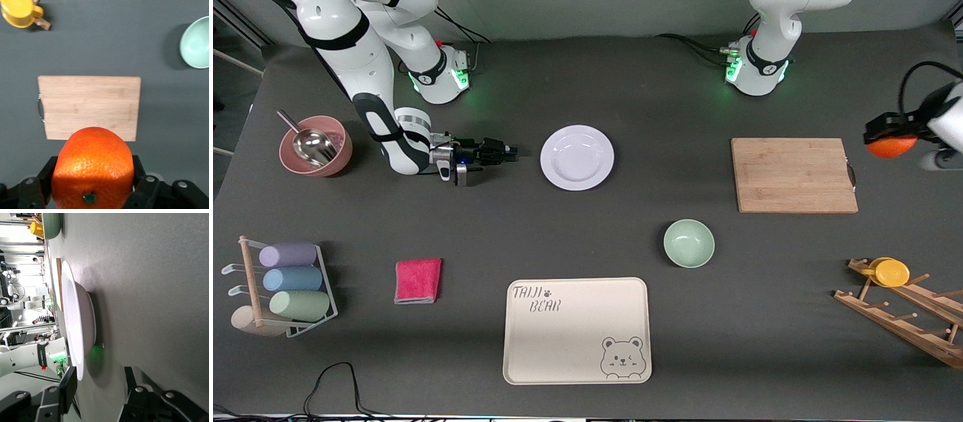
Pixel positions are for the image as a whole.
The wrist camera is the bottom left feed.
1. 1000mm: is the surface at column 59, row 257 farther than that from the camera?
no
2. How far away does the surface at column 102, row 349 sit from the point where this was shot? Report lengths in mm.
around 258mm
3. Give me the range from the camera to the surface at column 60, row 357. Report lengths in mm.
around 827mm
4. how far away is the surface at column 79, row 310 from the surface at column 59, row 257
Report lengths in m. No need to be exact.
around 0.55m
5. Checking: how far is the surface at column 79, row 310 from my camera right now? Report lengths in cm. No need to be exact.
around 22cm
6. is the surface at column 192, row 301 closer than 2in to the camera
no
